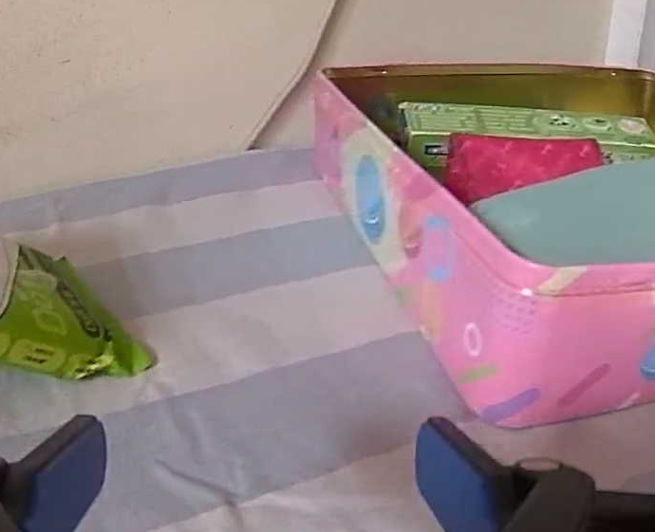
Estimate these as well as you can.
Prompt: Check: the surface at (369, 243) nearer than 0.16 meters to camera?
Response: no

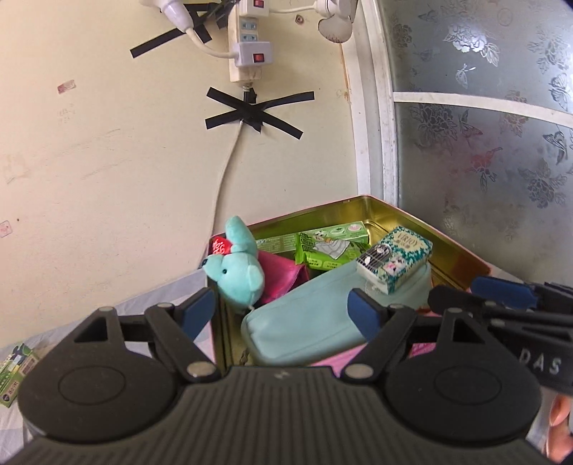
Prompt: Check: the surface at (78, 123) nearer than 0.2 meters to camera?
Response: no

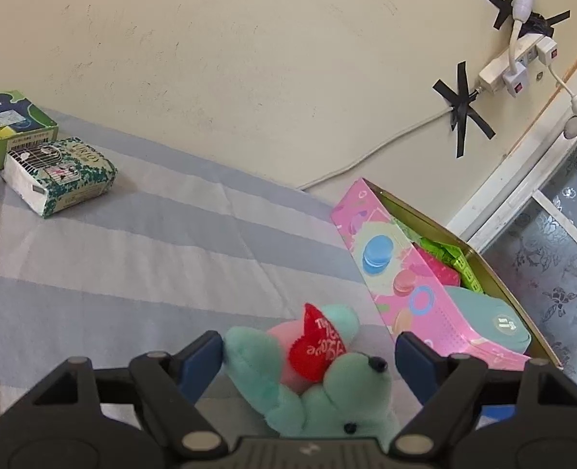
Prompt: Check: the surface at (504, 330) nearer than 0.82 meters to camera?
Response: yes

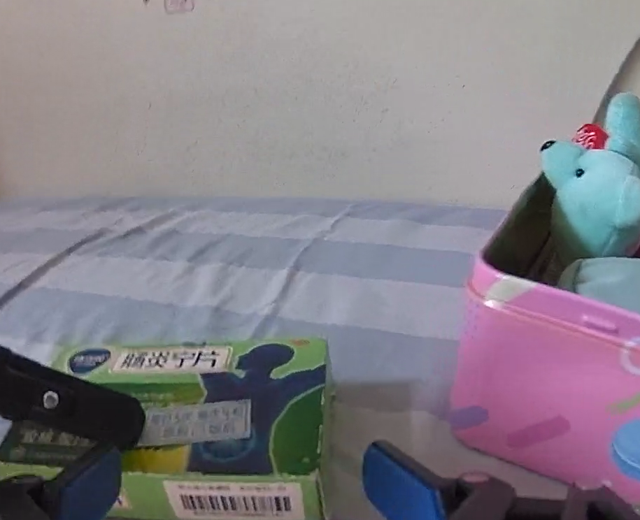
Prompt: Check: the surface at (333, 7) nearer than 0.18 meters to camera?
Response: no

